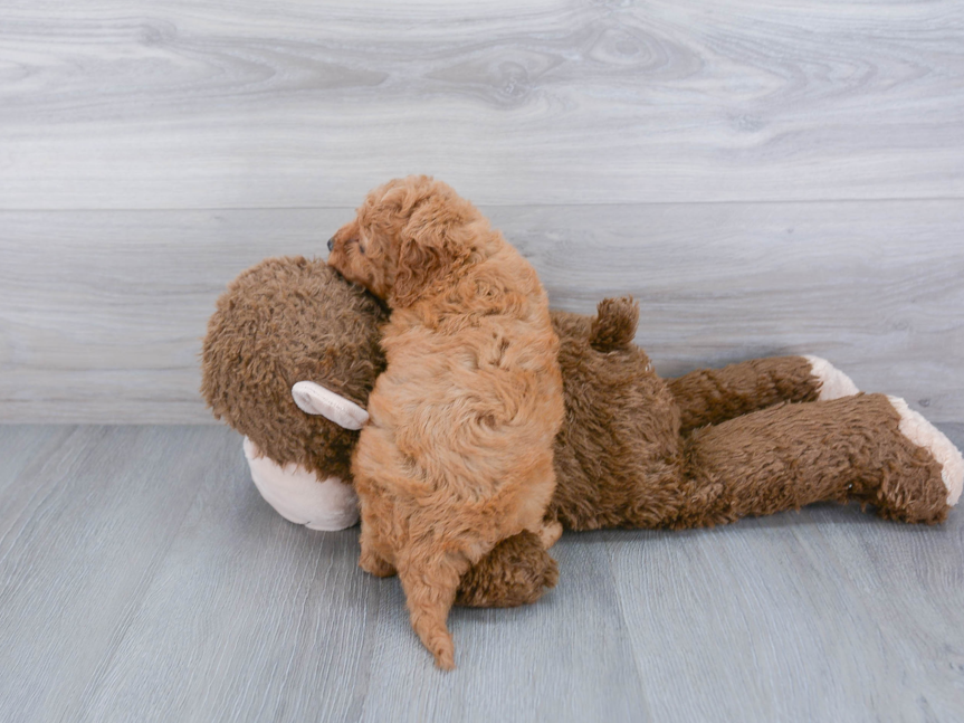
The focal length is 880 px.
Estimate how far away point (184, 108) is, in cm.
77.3
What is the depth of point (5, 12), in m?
0.765
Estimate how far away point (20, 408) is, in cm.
91.2
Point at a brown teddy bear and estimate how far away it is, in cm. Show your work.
Pixel: (599, 447)
Endpoints: (202, 380), (962, 475)
Size in pixels = √((962 − 202)² + (475 − 380)²) = 766 px
Real size ≈ 61.0 cm
Depth = focal length × real size / size in pixels = 880 × 61.0 / 766 = 70.1 cm
